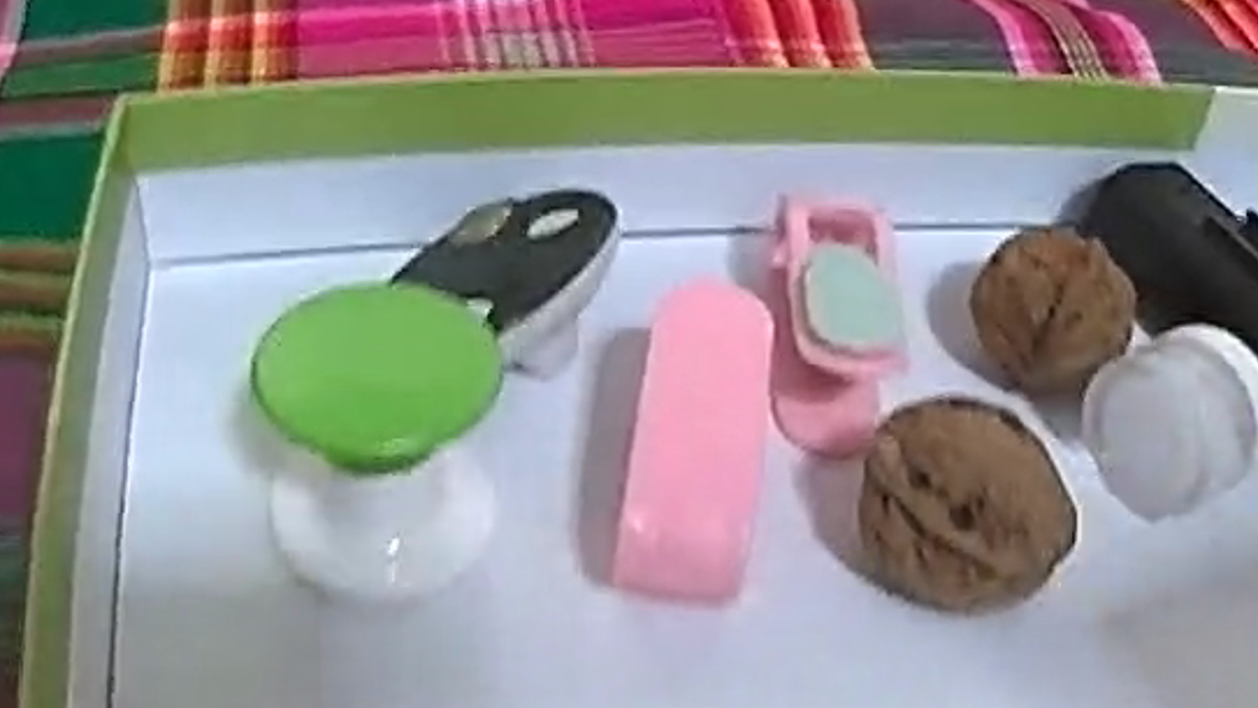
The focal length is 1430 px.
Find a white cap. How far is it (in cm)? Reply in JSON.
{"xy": [1177, 421], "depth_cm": 21.6}
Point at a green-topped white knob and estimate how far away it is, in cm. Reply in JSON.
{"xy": [367, 377], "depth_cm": 17.8}
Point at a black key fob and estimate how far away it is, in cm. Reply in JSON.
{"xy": [523, 258], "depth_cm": 21.3}
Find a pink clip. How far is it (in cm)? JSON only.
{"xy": [832, 314], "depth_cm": 21.4}
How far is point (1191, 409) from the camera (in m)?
0.215
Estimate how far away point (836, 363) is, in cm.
21.0
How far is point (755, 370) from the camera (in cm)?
20.1
